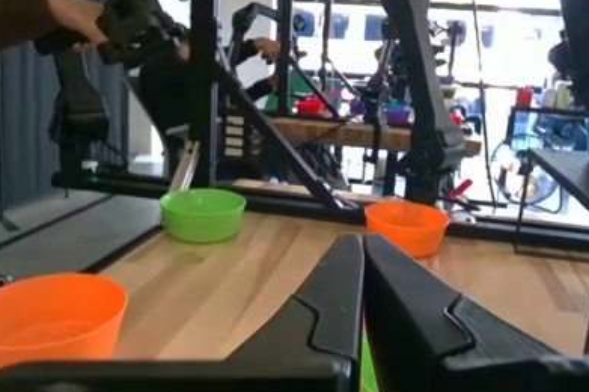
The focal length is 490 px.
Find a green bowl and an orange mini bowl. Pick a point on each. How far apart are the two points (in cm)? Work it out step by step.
Green bowl: pixel (202, 211), depth ~ 71.3 cm
Orange mini bowl: pixel (48, 317), depth ~ 42.7 cm
Difference across the image ~ 9.6 cm
Depth difference = 71.3 - 42.7 = 28.6 cm
Total distance = sqrt(difference across the image**2 + depth difference**2) = sqrt(9.6**2 + 28.6**2) = 30.2 cm
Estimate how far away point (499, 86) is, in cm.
358.9
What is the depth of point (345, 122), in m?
1.79
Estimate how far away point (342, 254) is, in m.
0.09
